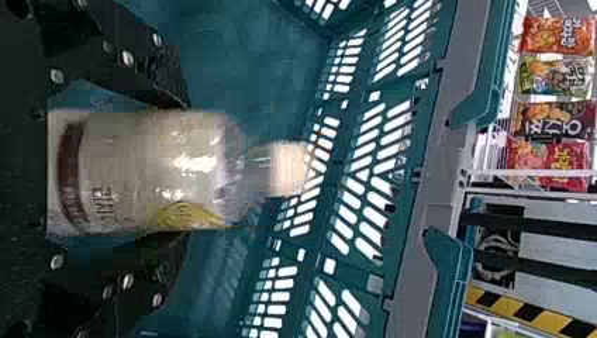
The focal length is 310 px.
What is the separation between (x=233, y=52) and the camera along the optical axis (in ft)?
1.212

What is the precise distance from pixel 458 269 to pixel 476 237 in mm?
1984

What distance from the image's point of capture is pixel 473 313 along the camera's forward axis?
1.436m

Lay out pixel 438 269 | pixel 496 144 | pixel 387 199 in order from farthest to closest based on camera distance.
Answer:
pixel 496 144 → pixel 387 199 → pixel 438 269

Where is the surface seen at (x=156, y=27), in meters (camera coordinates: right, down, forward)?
(-0.156, -0.149, 0.323)

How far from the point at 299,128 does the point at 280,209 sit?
11.0 centimetres

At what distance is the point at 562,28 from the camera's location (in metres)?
1.118

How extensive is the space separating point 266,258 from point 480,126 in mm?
267

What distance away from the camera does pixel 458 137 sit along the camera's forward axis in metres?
0.216

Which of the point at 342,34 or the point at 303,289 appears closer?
the point at 303,289

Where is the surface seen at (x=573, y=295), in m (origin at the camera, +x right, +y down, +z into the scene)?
(1.280, 0.603, 1.437)

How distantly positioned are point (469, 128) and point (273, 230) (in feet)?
0.811

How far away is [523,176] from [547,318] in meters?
0.958

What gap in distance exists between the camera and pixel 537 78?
1113mm

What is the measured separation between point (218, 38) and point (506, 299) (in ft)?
6.412

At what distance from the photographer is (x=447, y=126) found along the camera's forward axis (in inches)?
8.88

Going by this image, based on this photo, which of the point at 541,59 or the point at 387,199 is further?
the point at 541,59

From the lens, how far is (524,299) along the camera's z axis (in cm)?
158.0

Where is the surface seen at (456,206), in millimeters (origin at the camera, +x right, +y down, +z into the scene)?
(103, 26, 204)

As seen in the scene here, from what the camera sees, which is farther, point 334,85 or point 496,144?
point 496,144

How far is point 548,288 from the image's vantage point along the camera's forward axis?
1.522 meters

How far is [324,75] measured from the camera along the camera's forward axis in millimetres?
415

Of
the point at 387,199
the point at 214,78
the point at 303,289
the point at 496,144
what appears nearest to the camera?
the point at 387,199
